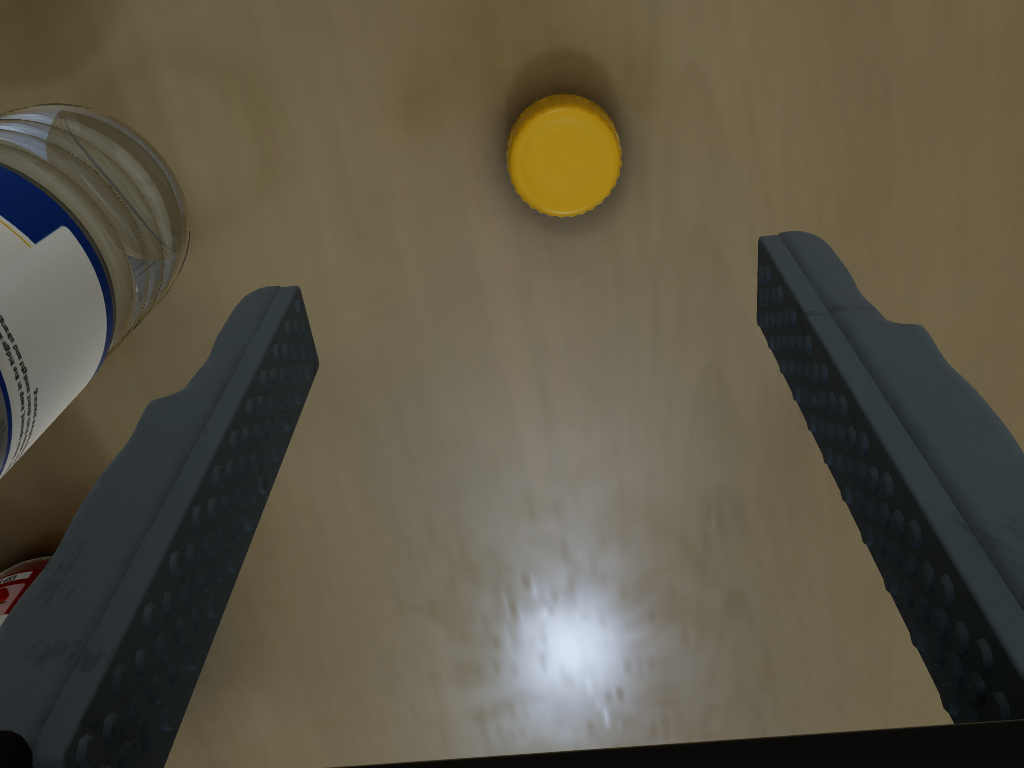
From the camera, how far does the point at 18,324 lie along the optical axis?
0.175 meters

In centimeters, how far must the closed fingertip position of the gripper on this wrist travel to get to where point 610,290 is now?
11.4

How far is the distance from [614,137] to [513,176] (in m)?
0.029

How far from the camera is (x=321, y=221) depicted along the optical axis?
10.58 inches

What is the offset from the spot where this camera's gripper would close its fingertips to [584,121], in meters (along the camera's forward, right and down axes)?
(0.074, 0.016, -0.054)

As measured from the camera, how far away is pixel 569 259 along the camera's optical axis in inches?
10.75

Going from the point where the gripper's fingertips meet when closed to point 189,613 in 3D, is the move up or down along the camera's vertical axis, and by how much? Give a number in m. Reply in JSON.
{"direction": "down", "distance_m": 0.042}

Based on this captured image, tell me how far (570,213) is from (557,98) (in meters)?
0.031

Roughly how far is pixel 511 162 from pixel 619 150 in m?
0.029

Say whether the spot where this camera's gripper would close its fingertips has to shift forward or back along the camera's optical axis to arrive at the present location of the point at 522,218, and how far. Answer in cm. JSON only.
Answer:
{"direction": "forward", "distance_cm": 10.0}

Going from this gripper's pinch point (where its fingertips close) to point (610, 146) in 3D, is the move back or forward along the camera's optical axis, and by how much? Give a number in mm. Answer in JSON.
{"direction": "forward", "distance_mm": 77}

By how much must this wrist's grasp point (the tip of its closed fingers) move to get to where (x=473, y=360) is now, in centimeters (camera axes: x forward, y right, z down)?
(12.1, -1.5, 0.7)

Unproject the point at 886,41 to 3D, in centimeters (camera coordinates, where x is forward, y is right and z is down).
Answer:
(24.4, 9.9, -9.1)

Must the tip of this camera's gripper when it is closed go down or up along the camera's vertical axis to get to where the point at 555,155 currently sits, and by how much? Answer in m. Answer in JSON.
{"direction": "up", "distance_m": 0.046}

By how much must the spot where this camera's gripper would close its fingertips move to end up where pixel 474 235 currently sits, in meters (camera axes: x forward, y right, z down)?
(0.103, -0.014, -0.029)

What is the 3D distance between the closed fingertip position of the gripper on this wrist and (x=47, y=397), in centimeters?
10.1

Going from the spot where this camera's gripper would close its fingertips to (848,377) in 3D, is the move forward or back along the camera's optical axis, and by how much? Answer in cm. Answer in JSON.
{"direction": "back", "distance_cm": 5.0}

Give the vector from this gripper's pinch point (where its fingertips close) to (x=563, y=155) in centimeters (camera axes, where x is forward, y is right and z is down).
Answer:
(7.9, 1.0, -4.6)

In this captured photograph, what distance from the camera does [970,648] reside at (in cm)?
8.6

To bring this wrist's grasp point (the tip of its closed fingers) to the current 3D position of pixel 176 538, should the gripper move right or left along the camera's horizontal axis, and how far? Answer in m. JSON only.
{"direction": "left", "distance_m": 0.042}
